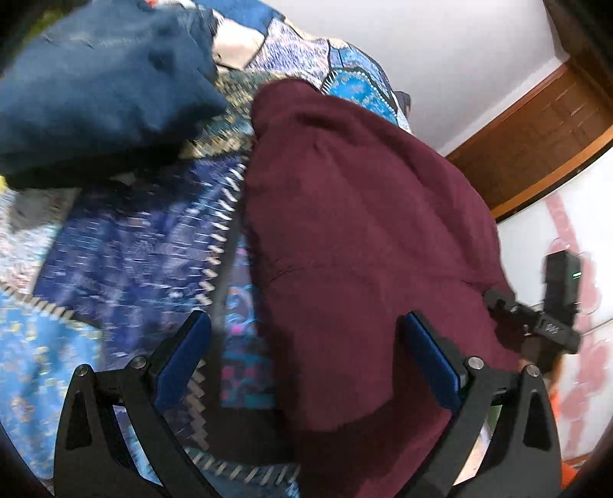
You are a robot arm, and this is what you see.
**Question:** Depth of the point at 334,363 from the viewer (mm)? No need to be exact.
**Answer:** 100 millimetres

**Question:** In this image, which is closer: the point at 448,100 or the point at 383,126?
**Answer:** The point at 383,126

**Question:** The point at 370,395 is it farther from camera than the point at 245,327? Reply YES or NO.
**Answer:** NO

**Question:** How far are the point at 199,210 and the point at 383,126 from each other (mm)? No need to be exact.
**Answer:** 153 millimetres

**Question:** Depth check: is the point at 199,210 in front of the point at 402,108 from the camera's point of view? Reply YES or NO.
**Answer:** YES

**Question:** What is the distance between the point at 370,395 and the point at 448,100, measured point to point (mm)? No need to be exact.
**Answer:** 2012 millimetres

